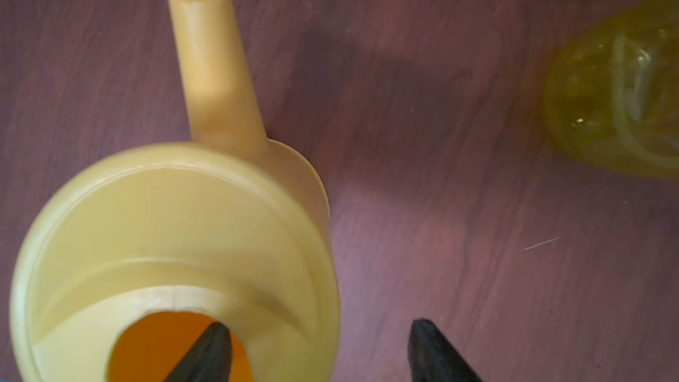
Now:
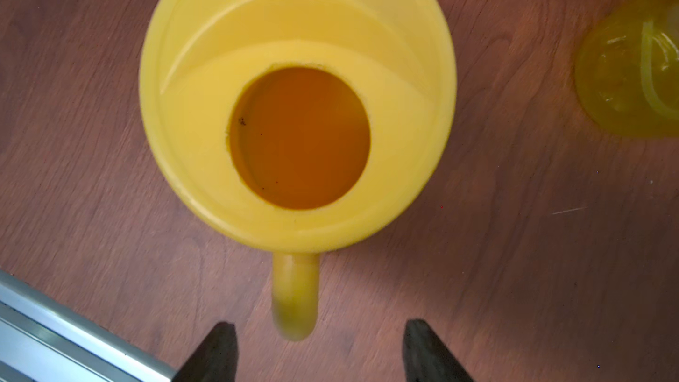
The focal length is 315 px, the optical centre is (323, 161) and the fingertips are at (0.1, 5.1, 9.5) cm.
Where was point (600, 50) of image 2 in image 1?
[570, 70]
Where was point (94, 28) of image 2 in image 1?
[33, 134]
